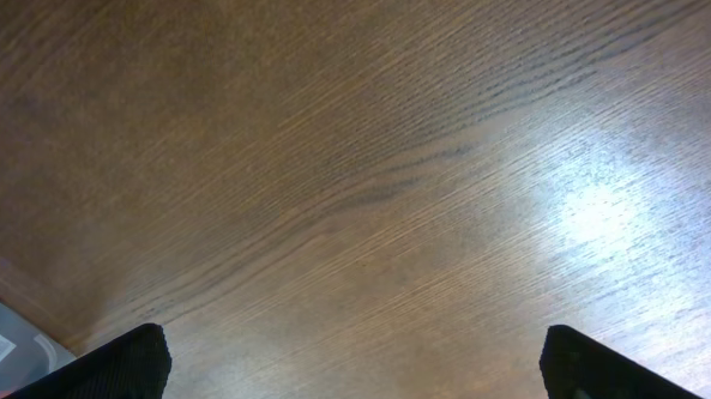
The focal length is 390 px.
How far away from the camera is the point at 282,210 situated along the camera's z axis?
0.244m

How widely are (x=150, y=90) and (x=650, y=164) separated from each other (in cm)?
29.6

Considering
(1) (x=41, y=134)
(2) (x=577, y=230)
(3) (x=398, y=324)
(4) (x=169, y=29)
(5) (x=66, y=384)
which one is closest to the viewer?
(5) (x=66, y=384)

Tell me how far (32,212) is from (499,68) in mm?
296

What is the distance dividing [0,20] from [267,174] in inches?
6.12

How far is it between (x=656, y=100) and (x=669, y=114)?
13 mm

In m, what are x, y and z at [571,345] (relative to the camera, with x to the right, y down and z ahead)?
(0.046, 0.031, 0.083)

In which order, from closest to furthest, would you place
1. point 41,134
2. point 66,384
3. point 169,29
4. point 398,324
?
point 66,384 → point 169,29 → point 41,134 → point 398,324

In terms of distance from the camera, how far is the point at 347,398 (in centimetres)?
31.5

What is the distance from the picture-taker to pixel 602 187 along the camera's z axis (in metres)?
0.241

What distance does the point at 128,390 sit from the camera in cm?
8.0

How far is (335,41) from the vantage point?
20.5 cm

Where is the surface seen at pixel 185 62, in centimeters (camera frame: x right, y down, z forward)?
(-9.2, -7.3, 20.8)

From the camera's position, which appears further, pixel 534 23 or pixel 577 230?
pixel 577 230

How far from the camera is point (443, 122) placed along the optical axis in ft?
0.731

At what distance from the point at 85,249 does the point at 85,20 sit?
144mm

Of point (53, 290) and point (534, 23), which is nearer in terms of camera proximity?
point (534, 23)

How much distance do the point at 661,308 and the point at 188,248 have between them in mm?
337

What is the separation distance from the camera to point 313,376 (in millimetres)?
305

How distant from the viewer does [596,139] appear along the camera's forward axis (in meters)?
0.228

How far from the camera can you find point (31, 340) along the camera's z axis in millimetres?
276

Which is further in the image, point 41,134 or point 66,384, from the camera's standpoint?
point 41,134

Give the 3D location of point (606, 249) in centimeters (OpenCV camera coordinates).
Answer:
(16.8, 3.4, 26.0)
